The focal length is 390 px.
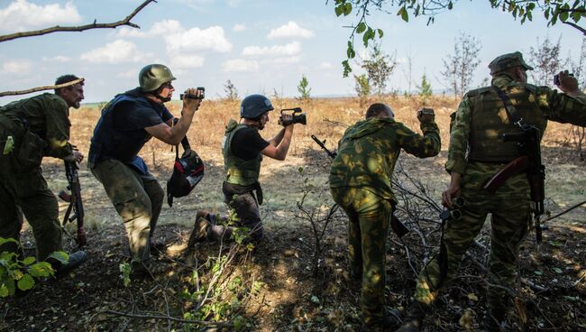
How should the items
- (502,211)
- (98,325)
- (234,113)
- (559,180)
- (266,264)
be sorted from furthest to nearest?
(234,113) → (559,180) → (266,264) → (98,325) → (502,211)

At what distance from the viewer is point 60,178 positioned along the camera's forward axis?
8.76 meters

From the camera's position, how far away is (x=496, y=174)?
108 inches

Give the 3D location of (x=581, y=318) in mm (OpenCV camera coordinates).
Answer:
(2284, 1208, 3096)

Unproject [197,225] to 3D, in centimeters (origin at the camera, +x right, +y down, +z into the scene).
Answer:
(-100, 63, 411)

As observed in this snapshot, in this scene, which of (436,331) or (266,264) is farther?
(266,264)

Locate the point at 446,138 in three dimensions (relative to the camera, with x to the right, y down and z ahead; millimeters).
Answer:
(4654, -833, 11859)

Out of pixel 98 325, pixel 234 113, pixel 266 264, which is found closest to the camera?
pixel 98 325

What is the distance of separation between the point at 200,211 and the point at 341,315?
7.46ft

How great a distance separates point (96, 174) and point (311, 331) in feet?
7.94

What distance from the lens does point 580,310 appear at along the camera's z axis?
327 cm

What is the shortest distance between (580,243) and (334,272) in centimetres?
291

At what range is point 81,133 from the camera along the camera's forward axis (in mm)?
14695

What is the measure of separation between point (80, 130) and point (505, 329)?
16.0 metres

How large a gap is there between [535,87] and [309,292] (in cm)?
245

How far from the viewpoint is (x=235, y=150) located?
3.78 meters

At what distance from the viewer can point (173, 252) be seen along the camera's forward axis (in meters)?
4.29

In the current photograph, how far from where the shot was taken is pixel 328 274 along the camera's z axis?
3.70 meters

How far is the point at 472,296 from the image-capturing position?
317cm

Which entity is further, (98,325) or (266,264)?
(266,264)

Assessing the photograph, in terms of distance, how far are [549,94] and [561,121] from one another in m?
0.22

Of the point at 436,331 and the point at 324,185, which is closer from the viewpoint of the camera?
the point at 436,331

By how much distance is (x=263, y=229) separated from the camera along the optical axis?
4.75 m
